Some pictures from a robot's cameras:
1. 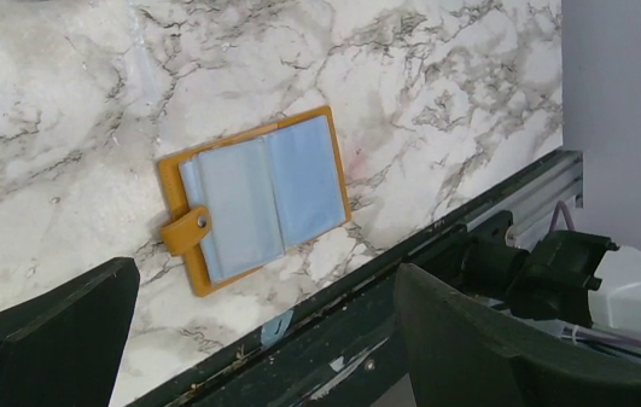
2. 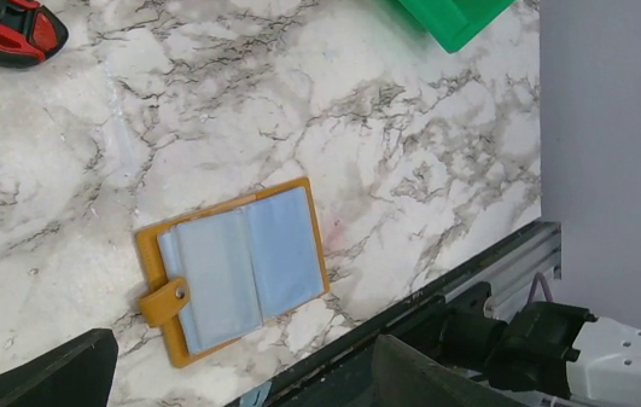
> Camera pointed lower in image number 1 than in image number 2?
yes
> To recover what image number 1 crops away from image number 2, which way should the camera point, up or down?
up
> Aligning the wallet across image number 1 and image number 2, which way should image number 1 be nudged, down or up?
down
